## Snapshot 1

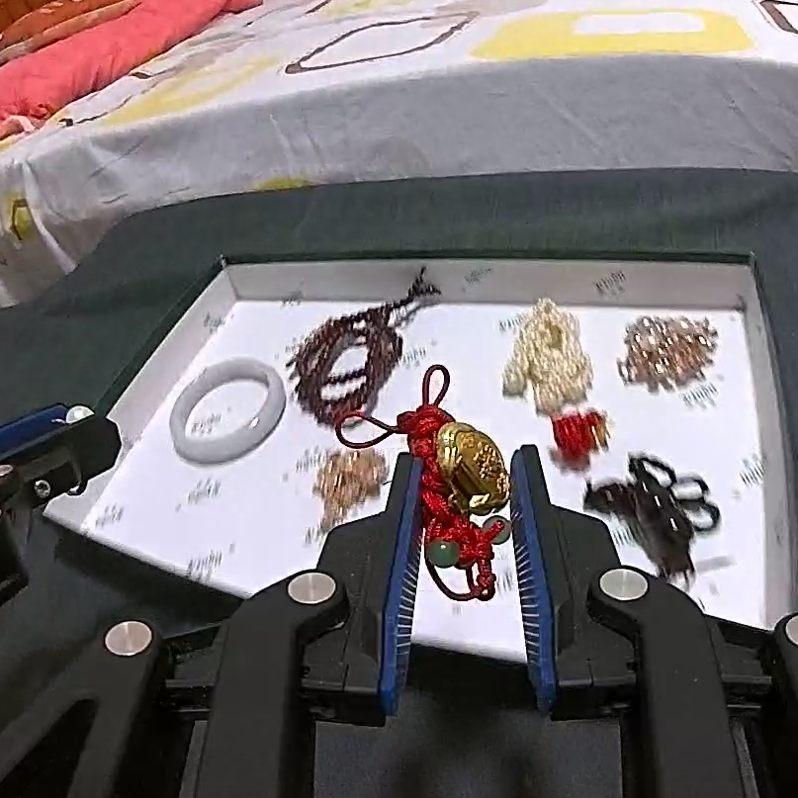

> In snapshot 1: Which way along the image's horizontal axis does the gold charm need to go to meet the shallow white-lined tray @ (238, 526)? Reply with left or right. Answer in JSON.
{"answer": "left"}
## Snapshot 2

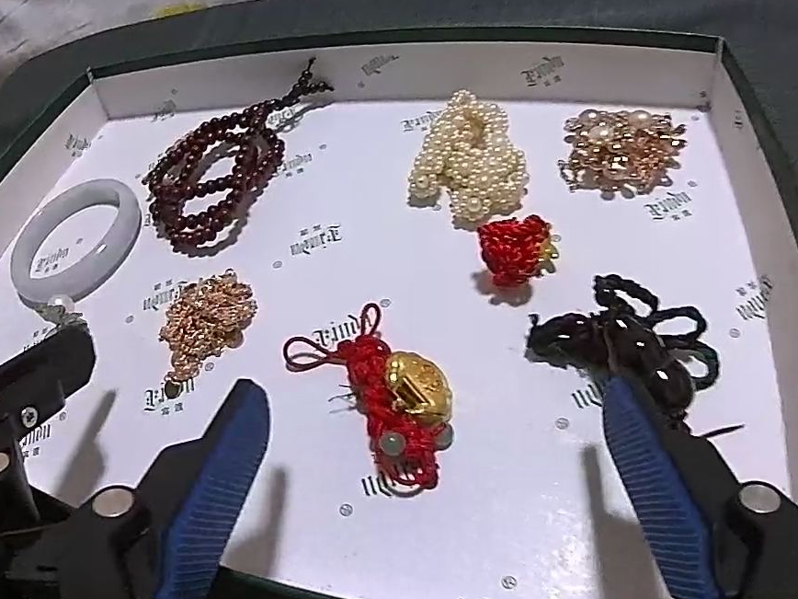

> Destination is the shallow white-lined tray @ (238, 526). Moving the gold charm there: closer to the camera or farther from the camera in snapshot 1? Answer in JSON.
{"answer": "farther"}
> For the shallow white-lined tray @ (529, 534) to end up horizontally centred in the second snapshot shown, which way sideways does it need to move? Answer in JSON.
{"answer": "left"}
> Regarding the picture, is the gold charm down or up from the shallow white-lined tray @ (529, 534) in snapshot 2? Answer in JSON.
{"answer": "up"}
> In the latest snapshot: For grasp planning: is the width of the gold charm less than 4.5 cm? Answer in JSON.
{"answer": true}
